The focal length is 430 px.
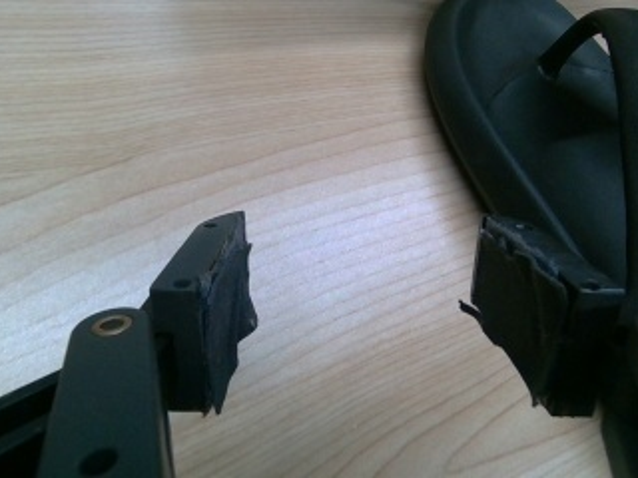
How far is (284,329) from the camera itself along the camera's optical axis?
5.47 inches

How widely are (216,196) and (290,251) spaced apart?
0.032 metres

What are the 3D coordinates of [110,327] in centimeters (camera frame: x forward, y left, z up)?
(7.0, 3.4, -1.4)

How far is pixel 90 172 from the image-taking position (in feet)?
0.464

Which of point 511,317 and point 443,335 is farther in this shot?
point 443,335

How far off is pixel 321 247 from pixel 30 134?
103mm

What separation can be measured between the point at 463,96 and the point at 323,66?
61mm

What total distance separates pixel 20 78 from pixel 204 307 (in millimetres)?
129

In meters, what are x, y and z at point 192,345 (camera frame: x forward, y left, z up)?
(0.074, 0.022, -0.018)

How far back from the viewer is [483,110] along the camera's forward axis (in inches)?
6.92

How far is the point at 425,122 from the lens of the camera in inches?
7.64

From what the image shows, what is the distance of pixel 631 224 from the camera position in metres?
0.147

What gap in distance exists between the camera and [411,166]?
0.181m

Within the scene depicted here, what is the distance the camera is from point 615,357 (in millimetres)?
71

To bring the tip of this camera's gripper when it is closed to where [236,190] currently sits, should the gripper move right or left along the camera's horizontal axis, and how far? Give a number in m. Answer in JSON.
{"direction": "left", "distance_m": 0.039}

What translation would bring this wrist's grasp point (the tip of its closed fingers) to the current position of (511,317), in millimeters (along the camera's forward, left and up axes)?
(-22, -30, -14)

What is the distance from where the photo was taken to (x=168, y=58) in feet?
0.551

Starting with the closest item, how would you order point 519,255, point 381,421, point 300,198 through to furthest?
point 519,255 → point 381,421 → point 300,198

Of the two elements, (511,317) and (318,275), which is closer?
(511,317)

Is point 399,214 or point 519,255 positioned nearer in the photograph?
point 519,255

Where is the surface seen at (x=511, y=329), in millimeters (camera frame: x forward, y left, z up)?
(89, -40, -19)

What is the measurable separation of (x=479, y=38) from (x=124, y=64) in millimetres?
156

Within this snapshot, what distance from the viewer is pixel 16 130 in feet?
0.459

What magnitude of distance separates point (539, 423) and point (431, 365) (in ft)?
0.146

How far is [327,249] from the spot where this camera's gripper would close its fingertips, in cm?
4.4

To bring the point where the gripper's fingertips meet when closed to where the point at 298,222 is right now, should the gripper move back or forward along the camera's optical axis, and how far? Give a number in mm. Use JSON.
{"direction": "forward", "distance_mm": 44}

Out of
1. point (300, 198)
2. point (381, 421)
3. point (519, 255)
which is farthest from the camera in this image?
point (300, 198)
